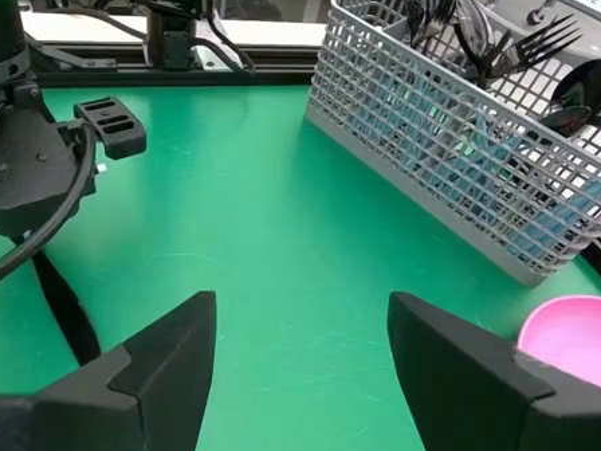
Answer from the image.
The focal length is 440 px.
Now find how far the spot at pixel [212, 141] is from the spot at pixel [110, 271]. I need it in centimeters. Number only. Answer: 19.0
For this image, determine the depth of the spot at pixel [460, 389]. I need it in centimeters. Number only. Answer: 7.6
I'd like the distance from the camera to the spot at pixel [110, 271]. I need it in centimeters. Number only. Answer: 32.0
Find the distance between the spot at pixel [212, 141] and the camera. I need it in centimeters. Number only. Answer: 45.4
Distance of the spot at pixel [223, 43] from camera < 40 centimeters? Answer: no
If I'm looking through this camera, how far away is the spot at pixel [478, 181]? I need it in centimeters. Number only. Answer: 40.6
